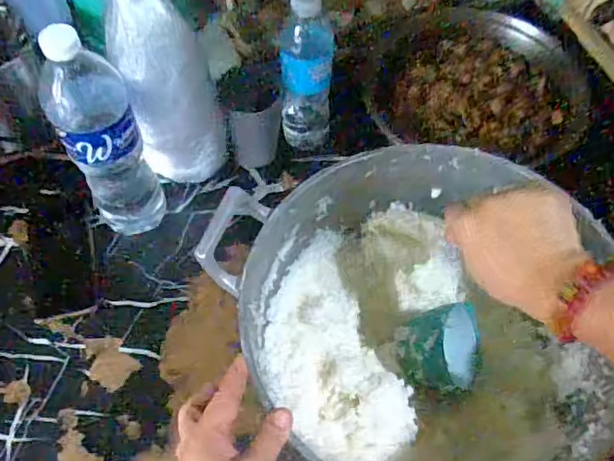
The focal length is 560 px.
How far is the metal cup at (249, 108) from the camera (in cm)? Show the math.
Edge pixels: (246, 64), (264, 167)
Actual span ≈ 13.2 cm
Span in pixels = √((264 - 246)² + (167 - 64)²) = 105 px
Depth = focal length × actual span / span in pixels = 560 × 13.2 / 105 = 70.4 cm
